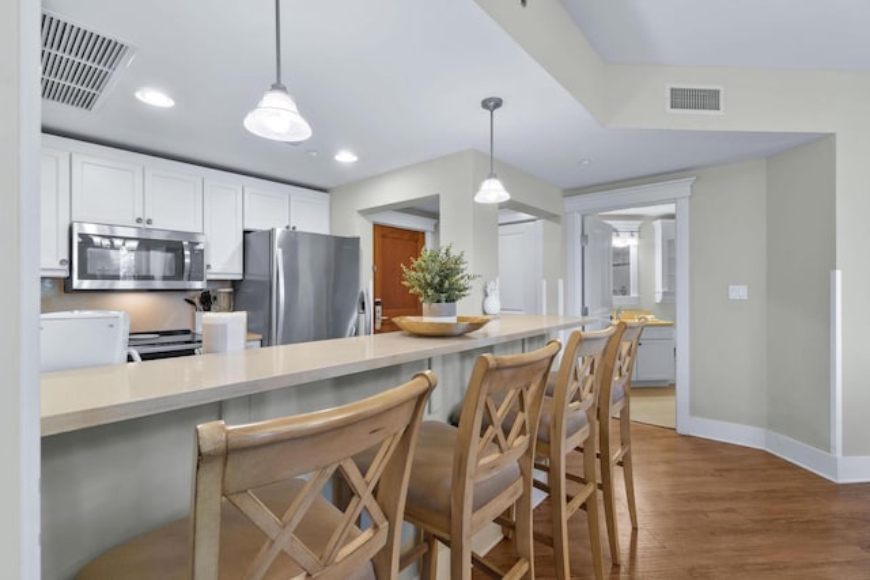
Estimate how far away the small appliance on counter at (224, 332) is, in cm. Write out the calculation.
Edges: (201, 332), (247, 332)
Actual span ≈ 13.0 cm
Span in pixels = 247 - 201 = 46 px
Focal length ≈ 410 px
Distance = focal length · actual span / span in pixels = 410 · 13.0 / 46 = 115.9 cm
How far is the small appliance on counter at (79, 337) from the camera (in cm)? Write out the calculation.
Edges: (39, 342), (128, 338)
Actual span ≈ 24.8 cm
Span in pixels = √((128 - 39)² + (342 - 338)²) = 89 px
Distance = focal length · actual span / span in pixels = 410 · 24.8 / 89 = 114.2 cm
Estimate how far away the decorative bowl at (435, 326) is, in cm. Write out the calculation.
Edges: (391, 320), (490, 320)
Actual span ≈ 37.0 cm
Span in pixels = 490 - 391 = 99 px
Distance = focal length · actual span / span in pixels = 410 · 37.0 / 99 = 153.2 cm
